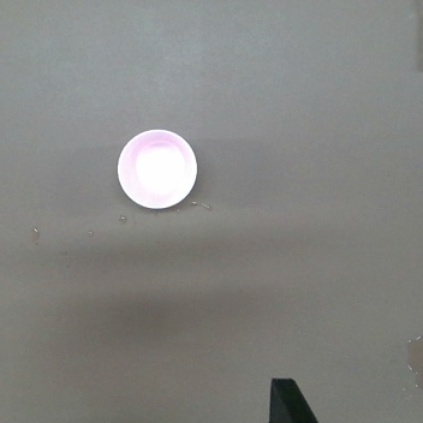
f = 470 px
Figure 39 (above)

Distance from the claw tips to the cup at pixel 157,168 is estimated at 37.7 cm.
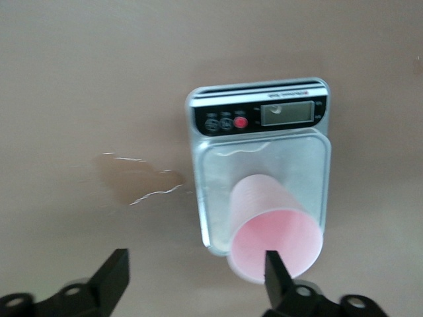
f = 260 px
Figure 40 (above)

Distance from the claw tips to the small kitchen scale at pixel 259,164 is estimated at 14.0 cm.
